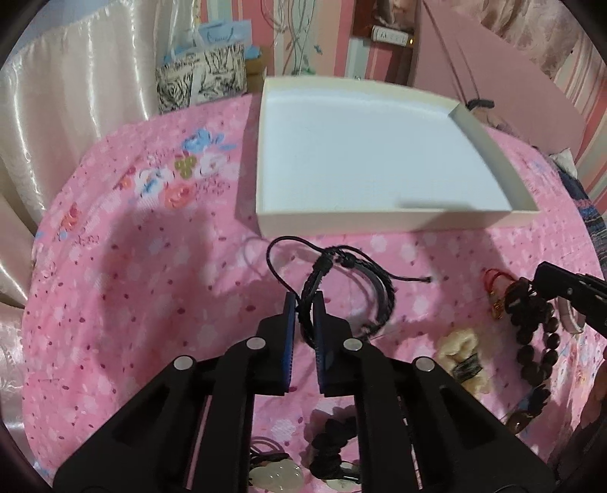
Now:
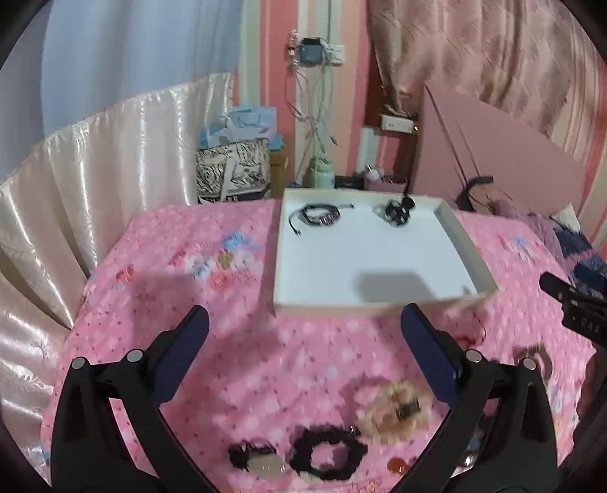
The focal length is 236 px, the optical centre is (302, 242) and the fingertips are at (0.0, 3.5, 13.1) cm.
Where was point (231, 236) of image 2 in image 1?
[194, 135]
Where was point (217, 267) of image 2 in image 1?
[174, 176]
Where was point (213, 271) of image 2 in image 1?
[168, 182]
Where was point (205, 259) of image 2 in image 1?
[159, 170]
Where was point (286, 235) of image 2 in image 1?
[270, 125]
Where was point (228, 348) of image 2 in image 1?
[192, 296]
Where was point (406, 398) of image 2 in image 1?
[467, 351]
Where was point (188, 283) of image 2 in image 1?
[135, 207]
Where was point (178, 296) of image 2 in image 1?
[122, 228]
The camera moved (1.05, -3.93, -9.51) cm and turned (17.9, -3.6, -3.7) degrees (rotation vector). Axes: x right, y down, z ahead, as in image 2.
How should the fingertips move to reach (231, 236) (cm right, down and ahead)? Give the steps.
Same point in image 1: (194, 135)
Lens distortion: too large to triangulate
Depth by eye ≈ 34.5 cm
Right of the camera ≈ -10.8 cm
Down from the camera ≈ -0.9 cm
From the fingertips = (right, down, depth) - fingertips = (-10.8, -0.9, 34.5) - (0.0, 3.5, 13.1) = (-10.8, -4.4, 21.4) cm
Would the fingertips close on that exact spot? no
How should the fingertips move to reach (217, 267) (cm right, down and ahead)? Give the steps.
Same point in image 1: (174, 176)
Lens distortion: too large to triangulate
Depth by eye ≈ 30.3 cm
Right of the camera ≈ -11.6 cm
Down from the camera ≈ 3.4 cm
From the fingertips = (right, down, depth) - fingertips = (-11.6, 3.4, 30.3) - (0.0, 3.5, 13.1) = (-11.6, -0.1, 17.2) cm
Would the fingertips close on that exact spot? no
